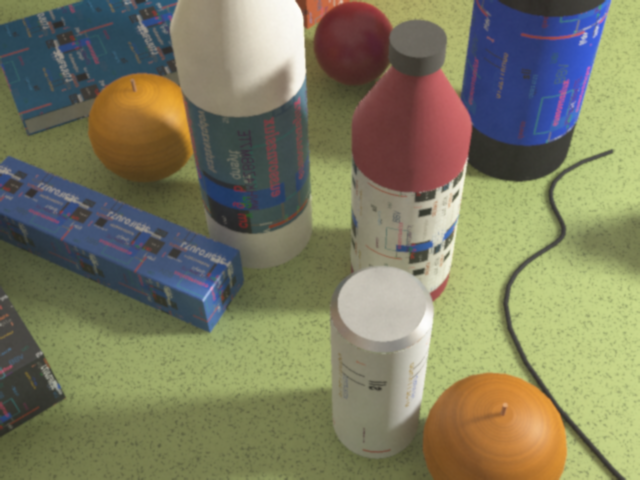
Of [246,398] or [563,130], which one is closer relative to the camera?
[246,398]

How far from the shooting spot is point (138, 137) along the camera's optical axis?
25.24 inches

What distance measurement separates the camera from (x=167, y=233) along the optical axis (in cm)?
61.6

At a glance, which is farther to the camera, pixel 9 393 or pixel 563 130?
pixel 563 130

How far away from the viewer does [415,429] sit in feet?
1.81

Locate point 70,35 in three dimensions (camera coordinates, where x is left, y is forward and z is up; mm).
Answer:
(212, 776, 174)

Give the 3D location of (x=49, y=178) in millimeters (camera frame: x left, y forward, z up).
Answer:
(192, 649, 44)

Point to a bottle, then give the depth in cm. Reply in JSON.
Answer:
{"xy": [409, 161], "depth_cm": 50.4}

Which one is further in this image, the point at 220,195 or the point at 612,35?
the point at 612,35

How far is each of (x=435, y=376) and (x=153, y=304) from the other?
0.643 feet

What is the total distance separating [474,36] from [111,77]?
0.30m

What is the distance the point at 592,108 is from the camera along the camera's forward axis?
73.4cm

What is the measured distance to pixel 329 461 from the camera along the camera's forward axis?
0.56m

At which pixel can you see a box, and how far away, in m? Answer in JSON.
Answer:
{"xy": [118, 245], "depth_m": 0.611}

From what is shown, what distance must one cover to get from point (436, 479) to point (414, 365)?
0.08m

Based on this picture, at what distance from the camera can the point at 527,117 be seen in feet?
2.08

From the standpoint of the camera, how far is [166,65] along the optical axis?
29.53 inches

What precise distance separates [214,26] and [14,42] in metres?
0.35

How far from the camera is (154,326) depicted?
2.026 ft
